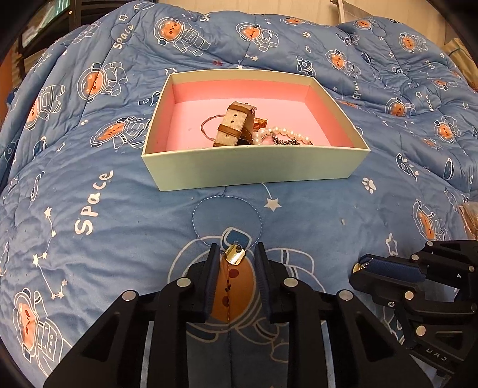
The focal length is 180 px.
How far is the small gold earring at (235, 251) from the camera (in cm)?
12.3
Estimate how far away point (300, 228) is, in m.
0.14
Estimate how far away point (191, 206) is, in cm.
14.3
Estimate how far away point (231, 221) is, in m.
0.14
